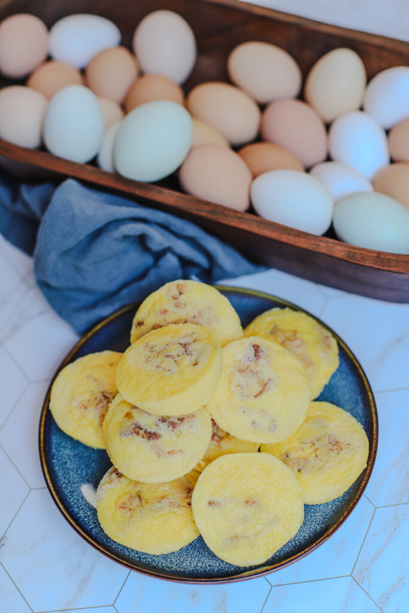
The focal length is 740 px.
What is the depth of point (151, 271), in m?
0.50
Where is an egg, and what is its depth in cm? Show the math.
Position in the image: (292, 200)
Edges: (251, 183), (331, 215)
Size in the image = √((331 − 251)² + (215 − 183)²) = 86 px
Actual size ≈ 5.6 cm
Depth = focal length × actual size / size in the image = 740 × 5.6 / 86 = 48.2 cm
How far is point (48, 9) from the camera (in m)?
0.56
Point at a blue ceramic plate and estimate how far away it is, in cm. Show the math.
Position in the image: (196, 554)
Edges: (47, 481), (375, 441)
Size in the image = √((375 − 47)² + (481 − 441)²) = 330 px
Actual size ≈ 19.6 cm
Depth = focal length × actual size / size in the image = 740 × 19.6 / 330 = 44.0 cm
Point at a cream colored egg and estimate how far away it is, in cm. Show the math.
Position in the image: (336, 83)
Edges: (321, 117), (351, 49)
Size in the image = √((351 − 321)² + (117 − 49)²) = 74 px
Actual size ≈ 5.3 cm
Depth = focal length × actual size / size in the image = 740 × 5.3 / 74 = 53.0 cm
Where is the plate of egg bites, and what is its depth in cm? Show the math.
Position in the image: (208, 434)
Edges: (42, 449), (375, 419)
Size in the image = √((375 − 42)² + (449 − 419)²) = 334 px
Actual size ≈ 18.9 cm
Depth = focal length × actual size / size in the image = 740 × 18.9 / 334 = 41.9 cm
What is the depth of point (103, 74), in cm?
54.5
